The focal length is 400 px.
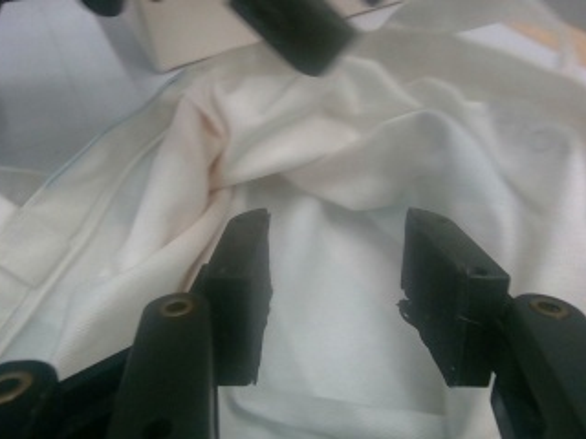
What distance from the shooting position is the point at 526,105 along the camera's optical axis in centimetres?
15.9

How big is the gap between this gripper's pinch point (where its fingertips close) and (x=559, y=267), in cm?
7.5

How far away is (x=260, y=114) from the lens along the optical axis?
0.196m

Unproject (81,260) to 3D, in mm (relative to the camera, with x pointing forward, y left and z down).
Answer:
(197, 104, 20)

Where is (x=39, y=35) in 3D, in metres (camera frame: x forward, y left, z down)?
(0.371, 0.235, -0.171)

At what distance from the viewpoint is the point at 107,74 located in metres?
0.337

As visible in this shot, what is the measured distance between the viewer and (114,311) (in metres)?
0.133

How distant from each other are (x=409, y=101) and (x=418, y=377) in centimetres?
13.0

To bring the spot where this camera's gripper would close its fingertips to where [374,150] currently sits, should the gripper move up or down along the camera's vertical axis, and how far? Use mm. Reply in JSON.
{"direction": "up", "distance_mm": 41}

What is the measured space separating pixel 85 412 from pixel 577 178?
154 mm

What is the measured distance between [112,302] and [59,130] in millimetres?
218

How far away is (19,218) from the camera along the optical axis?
0.582 ft

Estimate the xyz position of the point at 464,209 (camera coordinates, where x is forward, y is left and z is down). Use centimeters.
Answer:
(15.7, -6.8, -0.4)

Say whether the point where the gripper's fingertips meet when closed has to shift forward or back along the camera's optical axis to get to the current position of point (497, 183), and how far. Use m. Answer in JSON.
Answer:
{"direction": "forward", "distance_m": 0.043}

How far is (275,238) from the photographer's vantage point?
0.712 feet

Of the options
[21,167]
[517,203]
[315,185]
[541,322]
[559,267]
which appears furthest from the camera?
[21,167]

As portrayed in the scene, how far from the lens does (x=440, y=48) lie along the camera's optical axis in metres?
0.185

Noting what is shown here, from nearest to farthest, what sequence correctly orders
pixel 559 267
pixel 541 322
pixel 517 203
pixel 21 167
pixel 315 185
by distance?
1. pixel 541 322
2. pixel 559 267
3. pixel 517 203
4. pixel 315 185
5. pixel 21 167

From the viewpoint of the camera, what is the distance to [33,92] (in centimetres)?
32.2

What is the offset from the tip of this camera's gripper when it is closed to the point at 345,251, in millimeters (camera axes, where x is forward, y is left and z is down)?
(108, -18, 11)

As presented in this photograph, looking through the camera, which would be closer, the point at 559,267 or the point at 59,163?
the point at 559,267

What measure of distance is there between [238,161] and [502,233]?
0.123 m

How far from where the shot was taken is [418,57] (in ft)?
0.632

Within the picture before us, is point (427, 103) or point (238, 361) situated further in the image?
point (427, 103)

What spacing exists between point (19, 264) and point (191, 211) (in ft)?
0.270

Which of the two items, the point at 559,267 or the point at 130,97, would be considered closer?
the point at 559,267
